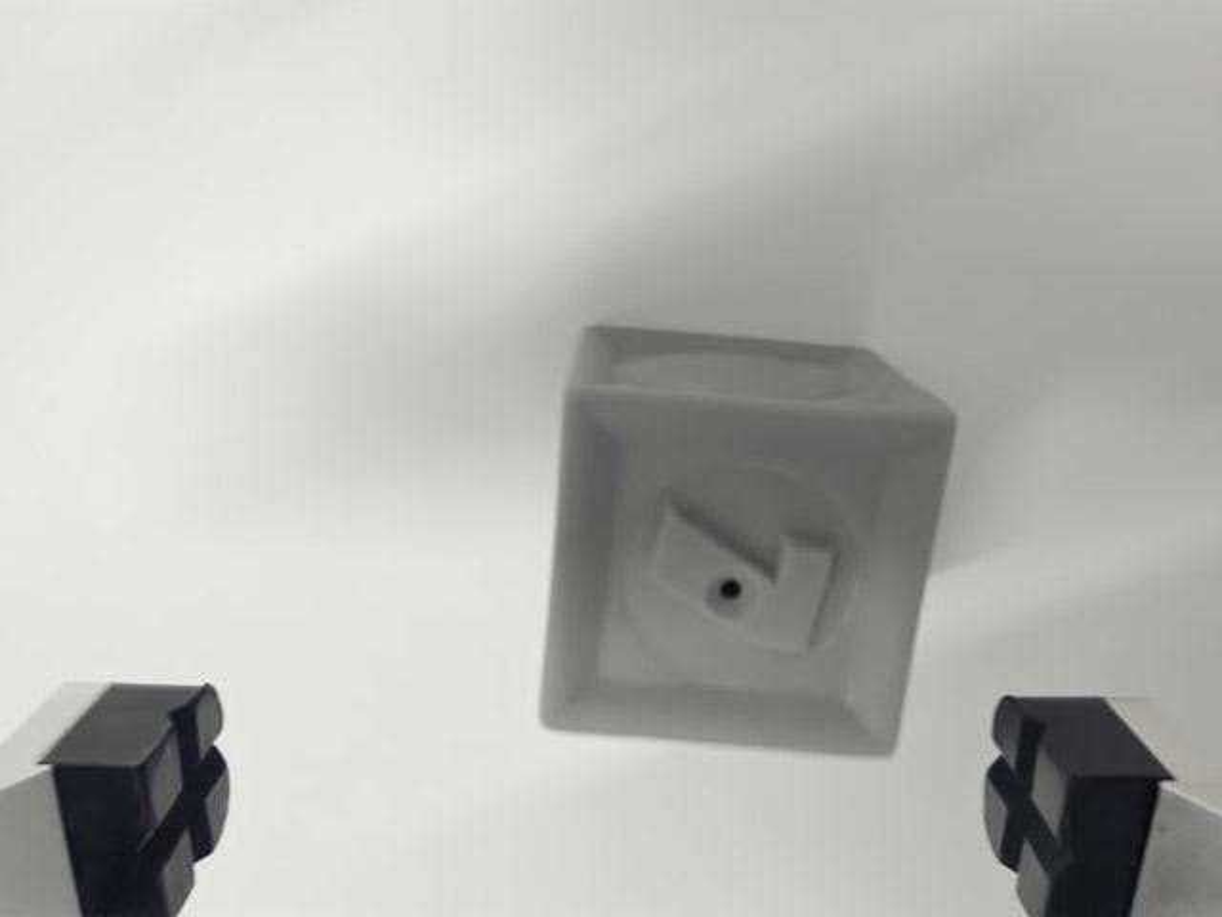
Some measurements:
- the grey moulded cube located at (753, 486) - width: 5 cm
- the grey moulded cube located at (753, 486) distance from viewpoint: 14 cm
